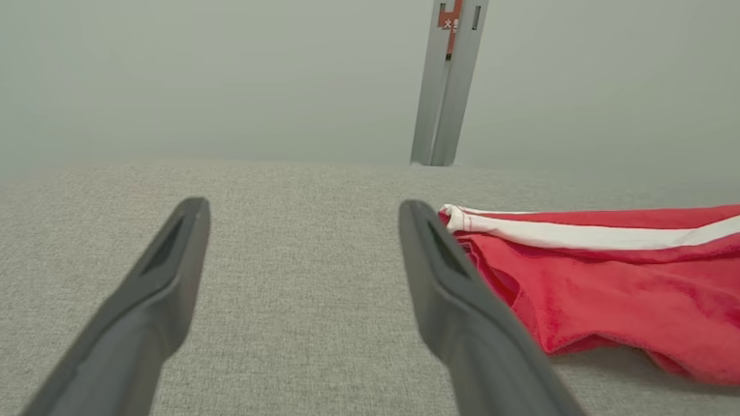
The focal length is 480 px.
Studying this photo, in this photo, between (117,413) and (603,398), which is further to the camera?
(603,398)

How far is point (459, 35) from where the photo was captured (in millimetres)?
747

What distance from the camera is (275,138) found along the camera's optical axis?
0.79 meters

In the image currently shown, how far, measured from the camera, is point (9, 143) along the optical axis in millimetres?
733

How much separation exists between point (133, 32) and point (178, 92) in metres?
0.12

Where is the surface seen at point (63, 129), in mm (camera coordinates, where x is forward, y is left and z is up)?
(734, 528, 137)

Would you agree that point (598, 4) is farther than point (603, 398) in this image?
Yes

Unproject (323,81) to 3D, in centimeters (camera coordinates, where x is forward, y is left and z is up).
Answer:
(75.4, 7.3, 20.5)

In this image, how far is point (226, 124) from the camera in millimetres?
767

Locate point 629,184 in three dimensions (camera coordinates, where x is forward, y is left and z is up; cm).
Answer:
(53.8, -26.6, 2.6)

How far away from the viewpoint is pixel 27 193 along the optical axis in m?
0.40

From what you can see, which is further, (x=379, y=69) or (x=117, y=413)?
(x=379, y=69)

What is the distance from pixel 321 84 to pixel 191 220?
2.290ft

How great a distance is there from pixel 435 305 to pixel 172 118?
0.76 m

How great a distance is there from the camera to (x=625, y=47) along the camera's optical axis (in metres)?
0.79

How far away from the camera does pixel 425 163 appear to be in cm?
85.3

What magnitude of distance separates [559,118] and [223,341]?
2.388 feet

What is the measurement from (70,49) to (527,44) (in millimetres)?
720

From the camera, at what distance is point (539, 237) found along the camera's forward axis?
356 millimetres

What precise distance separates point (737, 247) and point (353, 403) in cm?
28.0

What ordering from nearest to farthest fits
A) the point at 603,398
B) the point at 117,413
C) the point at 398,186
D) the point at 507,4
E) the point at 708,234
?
the point at 117,413
the point at 603,398
the point at 708,234
the point at 398,186
the point at 507,4

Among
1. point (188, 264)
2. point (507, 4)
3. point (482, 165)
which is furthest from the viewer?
point (482, 165)

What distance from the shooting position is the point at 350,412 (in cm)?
24.4
